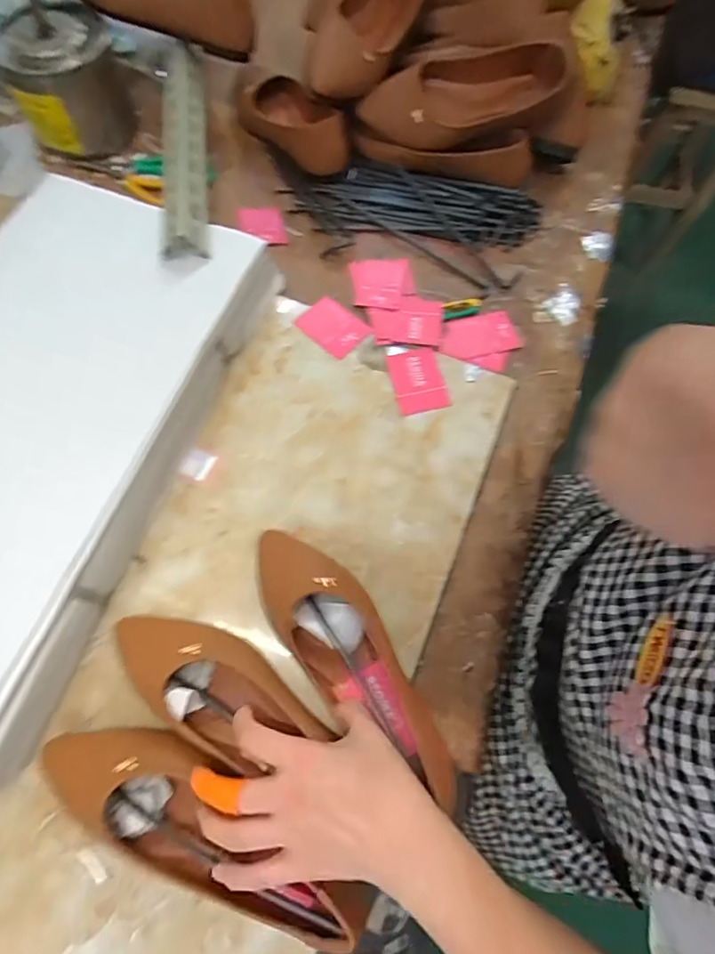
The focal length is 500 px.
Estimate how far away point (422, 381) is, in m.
0.546
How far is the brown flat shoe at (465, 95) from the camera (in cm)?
62.9
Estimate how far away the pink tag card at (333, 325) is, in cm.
57.0
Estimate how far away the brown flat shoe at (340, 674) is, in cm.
42.2
